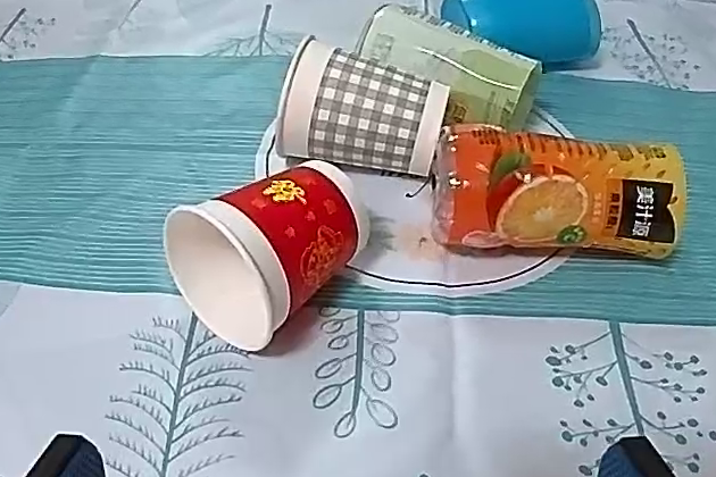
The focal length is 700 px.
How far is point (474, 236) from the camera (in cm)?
33.9
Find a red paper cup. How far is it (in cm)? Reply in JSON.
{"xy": [268, 248], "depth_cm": 28.9}
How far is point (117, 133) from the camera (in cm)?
43.8
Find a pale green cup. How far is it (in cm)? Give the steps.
Pixel: (451, 65)
Edge pixels: (362, 32), (532, 107)
Span in pixels = √((532 - 362)² + (107 - 32)²) = 186 px
Physical span ≈ 11.2 cm
Depth = focal length · physical span / span in pixels = 700 · 11.2 / 186 = 42.2 cm
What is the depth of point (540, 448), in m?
0.289
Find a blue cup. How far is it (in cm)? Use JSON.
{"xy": [523, 19], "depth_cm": 45.4}
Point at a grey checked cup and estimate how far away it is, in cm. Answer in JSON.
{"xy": [364, 107], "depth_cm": 36.5}
